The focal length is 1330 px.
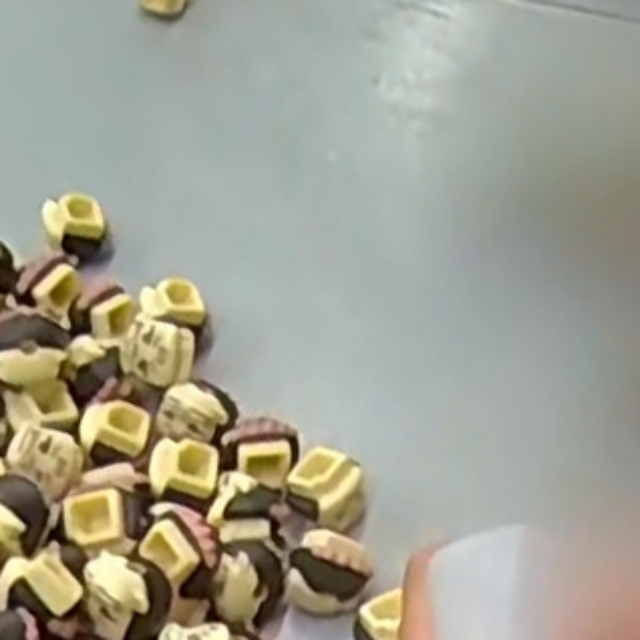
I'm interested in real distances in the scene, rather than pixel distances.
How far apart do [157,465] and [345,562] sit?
0.151 ft

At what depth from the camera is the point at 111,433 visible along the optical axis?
11.35 inches

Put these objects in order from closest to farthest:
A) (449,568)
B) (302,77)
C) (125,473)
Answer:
1. (449,568)
2. (125,473)
3. (302,77)

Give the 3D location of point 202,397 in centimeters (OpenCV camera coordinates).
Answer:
(-2.6, 1.7, 29.4)

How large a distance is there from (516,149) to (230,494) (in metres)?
0.155

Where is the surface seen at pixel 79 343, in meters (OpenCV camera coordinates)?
(-0.053, 0.005, 0.302)

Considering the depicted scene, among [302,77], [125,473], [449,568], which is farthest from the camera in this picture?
[302,77]

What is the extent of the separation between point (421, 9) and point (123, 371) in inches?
6.74

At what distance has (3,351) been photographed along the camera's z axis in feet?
0.951

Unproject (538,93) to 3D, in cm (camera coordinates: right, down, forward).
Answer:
(6.5, -6.8, 39.4)

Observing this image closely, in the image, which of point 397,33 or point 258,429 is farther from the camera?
point 397,33

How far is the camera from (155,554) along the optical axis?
25.8 centimetres

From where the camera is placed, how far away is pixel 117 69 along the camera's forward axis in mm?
388

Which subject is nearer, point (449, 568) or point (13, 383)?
point (449, 568)

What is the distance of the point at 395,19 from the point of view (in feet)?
1.316

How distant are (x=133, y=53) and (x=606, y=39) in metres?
0.143

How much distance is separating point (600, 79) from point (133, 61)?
139mm

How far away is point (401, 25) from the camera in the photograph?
0.399 metres

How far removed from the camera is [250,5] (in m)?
0.401

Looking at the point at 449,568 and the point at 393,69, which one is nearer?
the point at 449,568

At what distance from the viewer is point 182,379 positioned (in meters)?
0.296

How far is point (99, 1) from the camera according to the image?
40.1 centimetres
